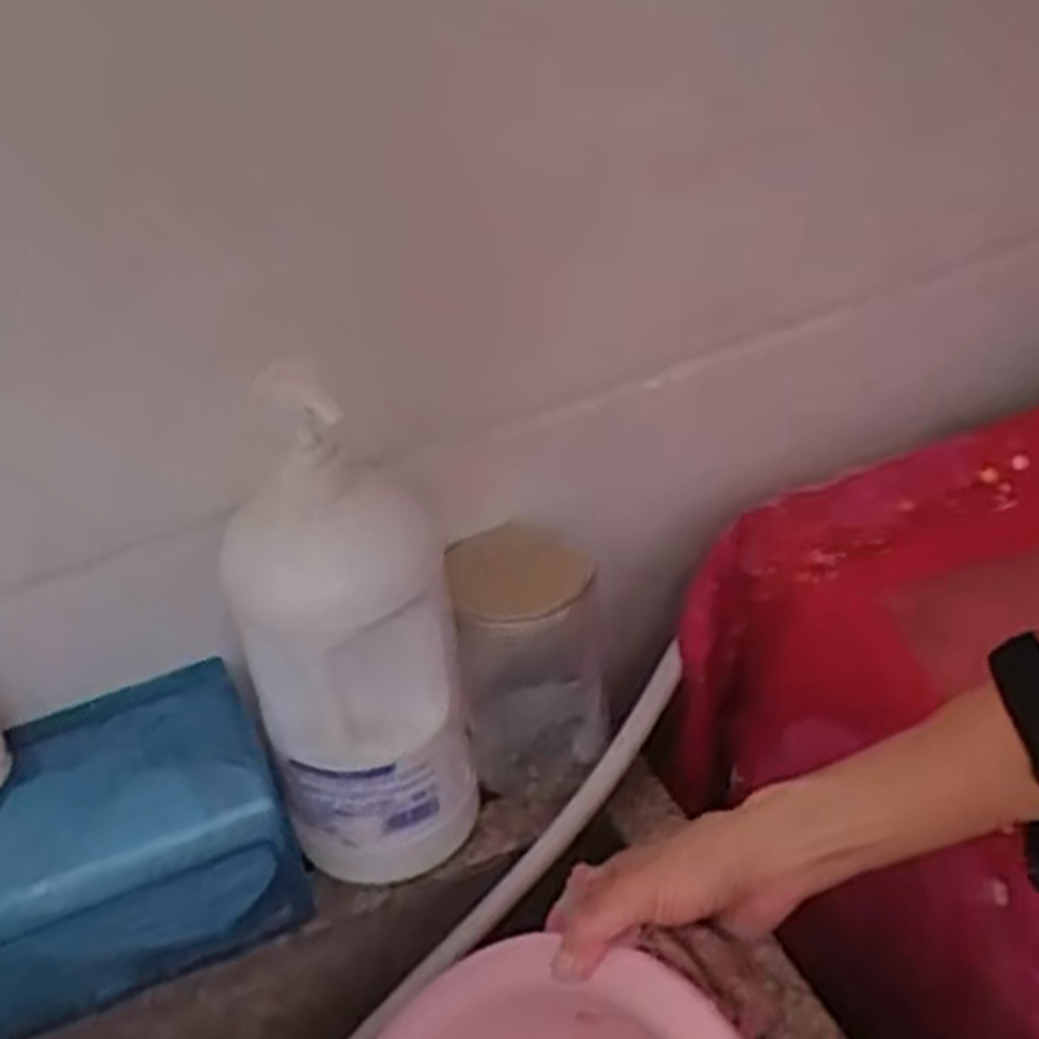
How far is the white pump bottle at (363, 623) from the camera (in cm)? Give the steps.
Opposite edges: (272, 363), (425, 871)
Physical span ≈ 27.8 cm
Span in the image = √((425 − 272)² + (871 − 363)²) = 531 px
Focal length ≈ 1240 px
Depth = focal length × physical span ÷ span in the image = 1240 × 27.8 ÷ 531 = 64.9 cm
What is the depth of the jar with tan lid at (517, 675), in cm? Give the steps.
Opposite edges: (510, 522), (546, 787)
Physical span ≈ 15.9 cm
Span in the image = √((546 − 510)² + (787 − 522)²) = 267 px
Depth = focal length × physical span ÷ span in the image = 1240 × 15.9 ÷ 267 = 73.8 cm
